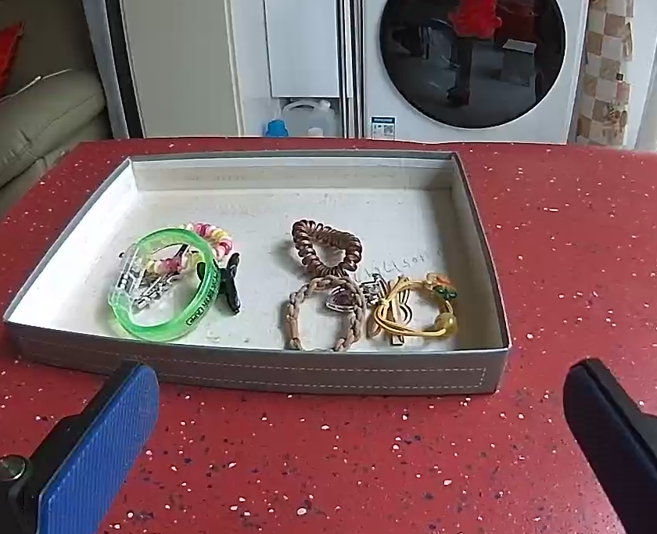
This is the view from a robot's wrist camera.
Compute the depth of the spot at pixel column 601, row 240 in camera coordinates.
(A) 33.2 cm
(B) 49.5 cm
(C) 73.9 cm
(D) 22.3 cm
A
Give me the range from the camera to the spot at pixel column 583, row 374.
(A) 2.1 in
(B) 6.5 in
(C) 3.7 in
C
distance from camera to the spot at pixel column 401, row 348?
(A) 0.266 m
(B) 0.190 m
A
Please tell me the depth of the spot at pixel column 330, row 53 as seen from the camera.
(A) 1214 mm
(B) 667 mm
A
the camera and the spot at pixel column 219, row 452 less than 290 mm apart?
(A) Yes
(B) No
A
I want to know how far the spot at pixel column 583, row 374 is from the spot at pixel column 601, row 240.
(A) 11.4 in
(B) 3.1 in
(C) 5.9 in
A
